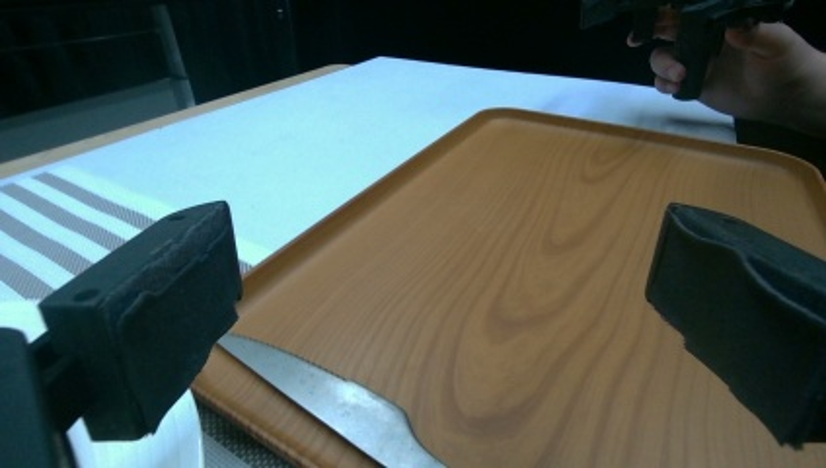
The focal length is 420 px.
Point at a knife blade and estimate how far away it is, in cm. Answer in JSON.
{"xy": [357, 412], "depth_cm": 15.6}
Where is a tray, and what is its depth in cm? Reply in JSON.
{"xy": [454, 293], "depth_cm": 21.3}
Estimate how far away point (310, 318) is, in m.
0.198
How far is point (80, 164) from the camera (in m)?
0.355
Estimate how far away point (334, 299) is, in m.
0.209
